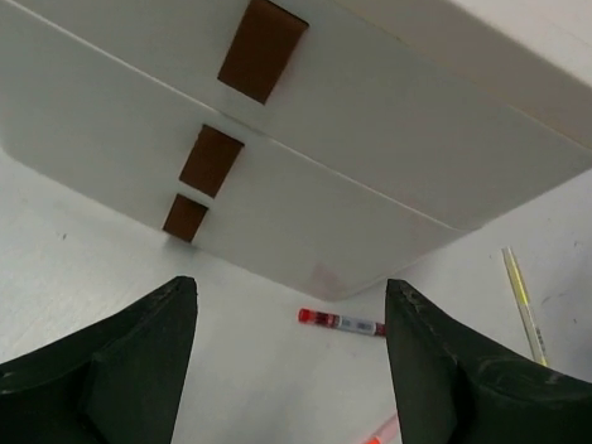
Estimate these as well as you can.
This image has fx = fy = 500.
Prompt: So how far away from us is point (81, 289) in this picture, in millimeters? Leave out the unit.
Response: 308

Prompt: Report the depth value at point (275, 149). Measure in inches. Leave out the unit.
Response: 8.8

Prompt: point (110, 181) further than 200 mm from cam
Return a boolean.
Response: True

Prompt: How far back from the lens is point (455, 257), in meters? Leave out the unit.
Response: 0.426

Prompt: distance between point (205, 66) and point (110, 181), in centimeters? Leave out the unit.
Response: 13.6

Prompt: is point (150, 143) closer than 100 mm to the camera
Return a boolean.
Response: False

